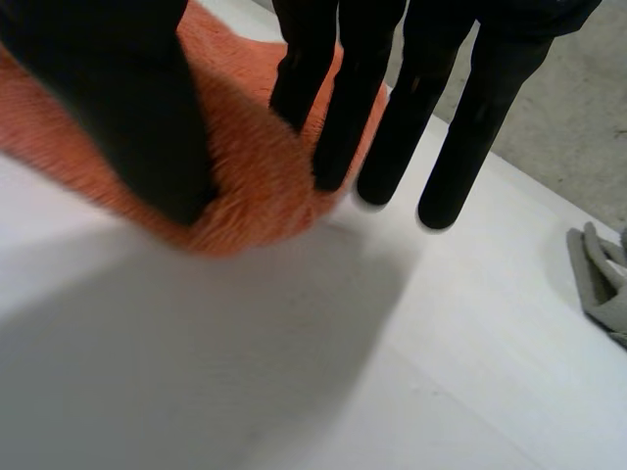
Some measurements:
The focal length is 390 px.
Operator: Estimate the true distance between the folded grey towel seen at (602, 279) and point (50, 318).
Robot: 32.3 centimeters
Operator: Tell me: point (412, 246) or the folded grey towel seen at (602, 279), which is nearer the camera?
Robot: point (412, 246)
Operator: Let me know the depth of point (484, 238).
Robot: 25.9 centimeters
